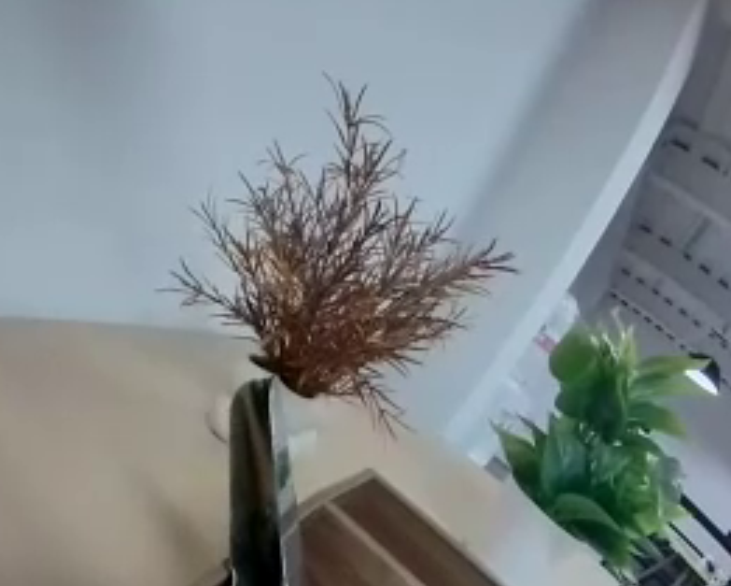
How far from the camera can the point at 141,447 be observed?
0.28 metres

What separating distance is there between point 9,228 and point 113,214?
12.0cm

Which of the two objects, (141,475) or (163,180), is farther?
(163,180)

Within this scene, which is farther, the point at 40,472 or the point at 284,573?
the point at 40,472

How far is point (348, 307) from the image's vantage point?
314 millimetres

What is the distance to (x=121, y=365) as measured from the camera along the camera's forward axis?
1.290 ft

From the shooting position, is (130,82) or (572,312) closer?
(130,82)

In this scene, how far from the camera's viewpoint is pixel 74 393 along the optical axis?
304 millimetres

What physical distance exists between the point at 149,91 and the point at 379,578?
0.51m

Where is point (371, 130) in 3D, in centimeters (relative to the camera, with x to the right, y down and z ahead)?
(1.5, -27.9, 77.7)

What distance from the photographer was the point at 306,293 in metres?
0.31

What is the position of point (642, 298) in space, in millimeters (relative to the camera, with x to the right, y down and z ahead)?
(3350, -133, 5123)

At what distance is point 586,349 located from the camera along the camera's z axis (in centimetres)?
37.7

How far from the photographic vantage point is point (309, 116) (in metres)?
0.65

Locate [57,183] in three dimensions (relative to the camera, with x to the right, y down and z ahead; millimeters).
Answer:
(-301, -136, 387)

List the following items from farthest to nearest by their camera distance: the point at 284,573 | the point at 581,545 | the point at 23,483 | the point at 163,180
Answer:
1. the point at 163,180
2. the point at 581,545
3. the point at 23,483
4. the point at 284,573

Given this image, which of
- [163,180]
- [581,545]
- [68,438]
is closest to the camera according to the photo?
[68,438]

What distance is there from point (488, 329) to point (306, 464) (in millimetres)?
997

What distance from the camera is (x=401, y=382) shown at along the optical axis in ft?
4.38

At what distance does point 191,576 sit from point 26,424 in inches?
6.74

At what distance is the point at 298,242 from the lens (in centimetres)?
34.3

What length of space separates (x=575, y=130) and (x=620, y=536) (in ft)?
4.09

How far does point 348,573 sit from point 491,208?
1.30 metres
